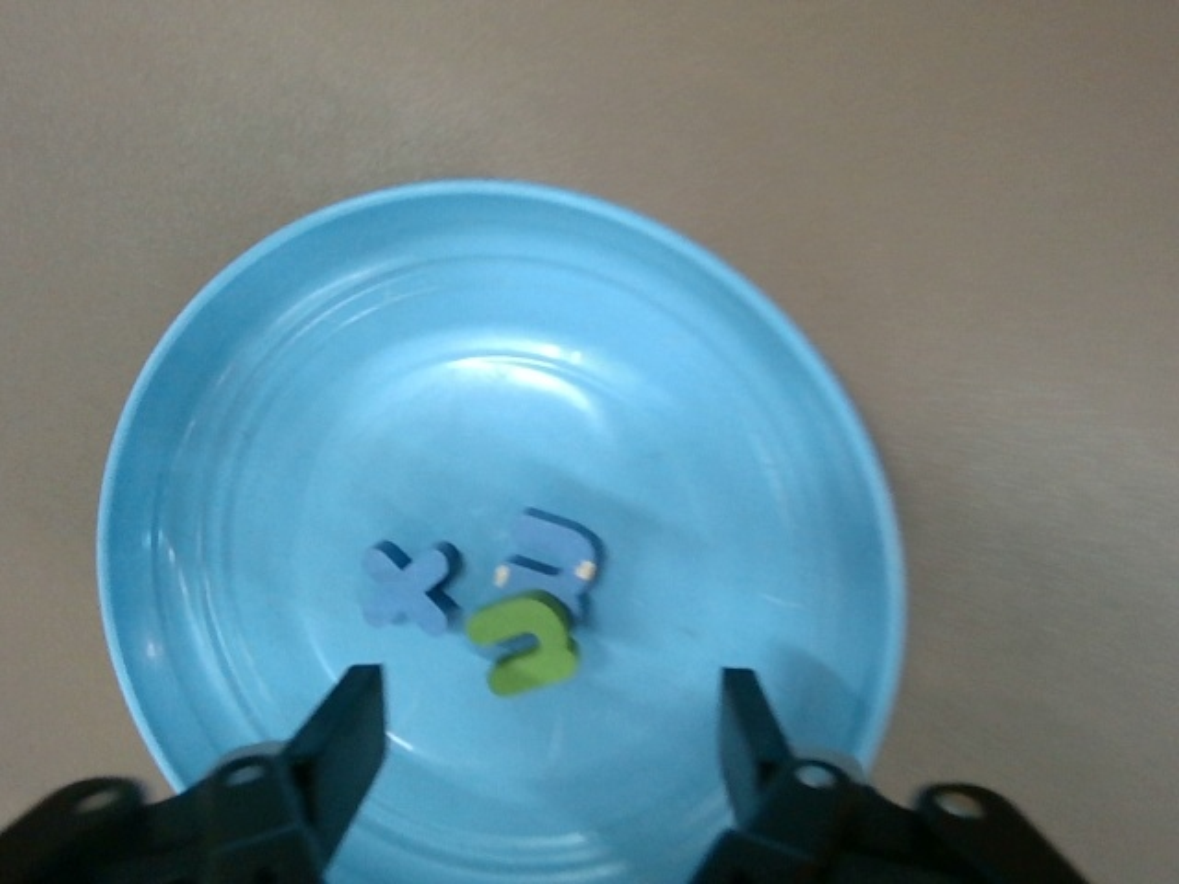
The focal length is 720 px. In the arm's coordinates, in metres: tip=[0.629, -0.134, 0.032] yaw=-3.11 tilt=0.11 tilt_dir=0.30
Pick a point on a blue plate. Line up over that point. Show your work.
Blue plate: pixel (240, 367)
Where the gripper would land: (561, 687)
Gap right in the picture: about -0.079 m
Gap up in the picture: about 0.082 m
Picture right, in the arm's axes = (cos(yaw), sin(yaw)) = (cos(-3.11), sin(-3.11)) = (-1.000, -0.032)
Picture up, in the arm's axes = (-sin(yaw), cos(yaw)) = (0.032, -1.000)
Move = gap right * picture right + gap up * picture up = -0.079 * (-1.000, -0.032) + 0.082 * (0.032, -1.000) = (0.082, -0.079) m
New position = tip + move = (0.629, -0.134) + (0.082, -0.079) = (0.711, -0.213) m
Distance to move = sqrt(0.082^2 + (-0.079)^2) = 0.114 m
Lined up before moving (within 0.02 m)? 0.114 >= 0.02, so no
